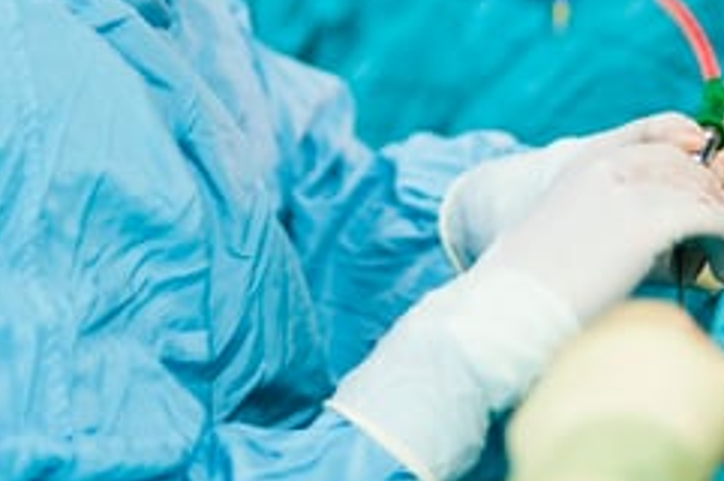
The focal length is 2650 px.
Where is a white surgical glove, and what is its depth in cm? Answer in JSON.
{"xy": [530, 302], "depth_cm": 104.0}
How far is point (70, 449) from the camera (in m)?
0.982
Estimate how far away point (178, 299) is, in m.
1.055
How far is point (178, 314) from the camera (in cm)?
105.5
